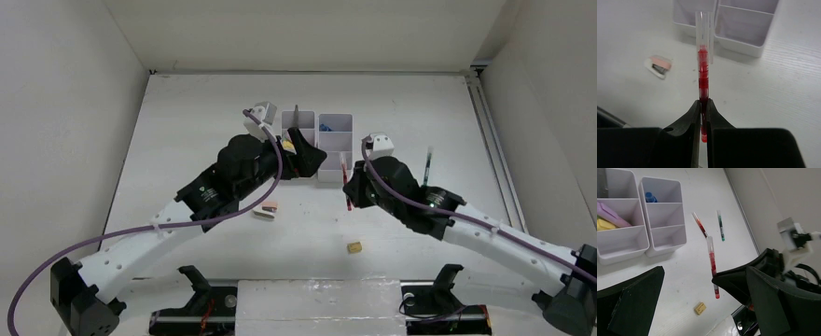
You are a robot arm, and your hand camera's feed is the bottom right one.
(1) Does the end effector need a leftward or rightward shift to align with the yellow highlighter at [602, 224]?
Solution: Left
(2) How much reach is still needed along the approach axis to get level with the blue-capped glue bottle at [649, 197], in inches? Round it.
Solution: 8 inches
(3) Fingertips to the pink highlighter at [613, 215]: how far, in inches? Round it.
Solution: 9 inches
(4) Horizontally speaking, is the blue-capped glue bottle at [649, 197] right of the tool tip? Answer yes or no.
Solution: No
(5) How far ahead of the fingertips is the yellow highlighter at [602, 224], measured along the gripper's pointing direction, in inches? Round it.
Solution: 5 inches
